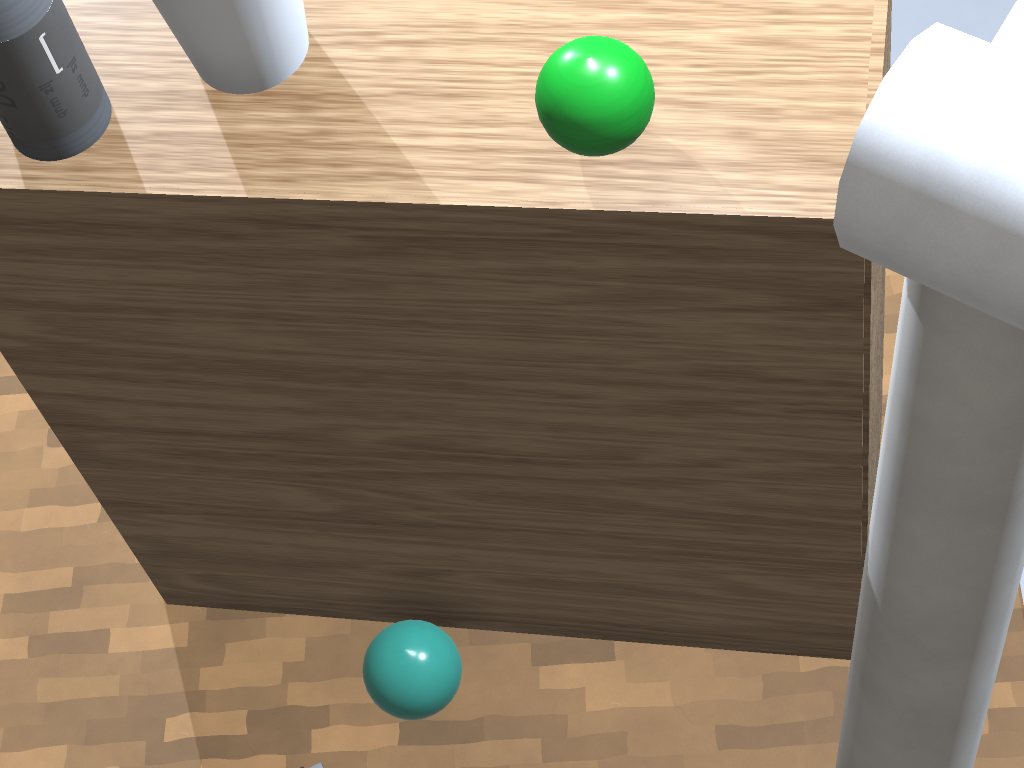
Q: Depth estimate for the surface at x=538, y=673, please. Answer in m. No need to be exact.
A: Around 1.3 m
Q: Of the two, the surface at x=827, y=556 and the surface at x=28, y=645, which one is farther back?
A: The surface at x=28, y=645
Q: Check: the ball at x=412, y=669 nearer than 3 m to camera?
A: Yes
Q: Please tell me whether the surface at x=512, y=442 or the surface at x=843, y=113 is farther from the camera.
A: The surface at x=512, y=442
